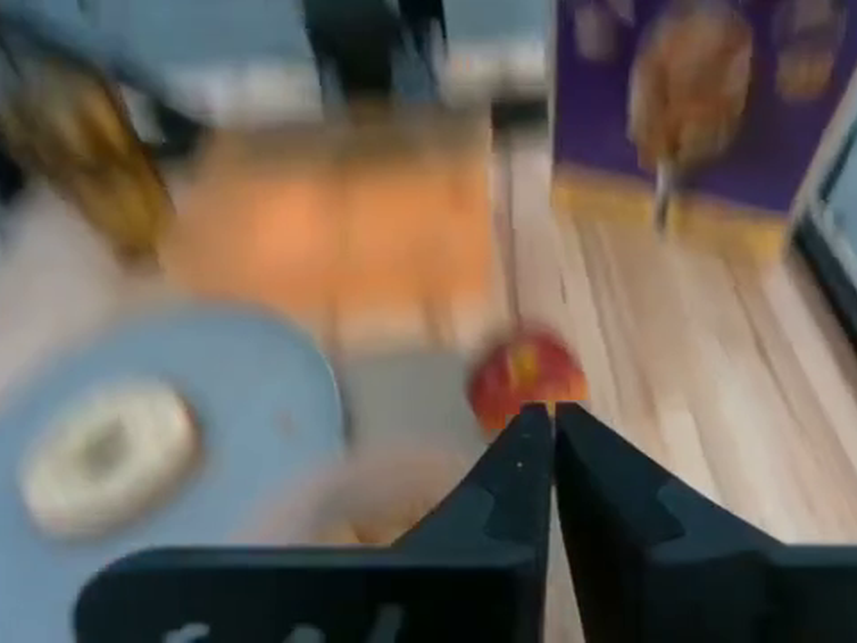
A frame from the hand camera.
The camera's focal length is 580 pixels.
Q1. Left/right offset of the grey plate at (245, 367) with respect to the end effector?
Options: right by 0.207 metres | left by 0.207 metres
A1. left by 0.207 metres

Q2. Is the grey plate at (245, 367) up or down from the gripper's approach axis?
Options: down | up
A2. down

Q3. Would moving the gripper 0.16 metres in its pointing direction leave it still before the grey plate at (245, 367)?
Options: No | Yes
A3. Yes

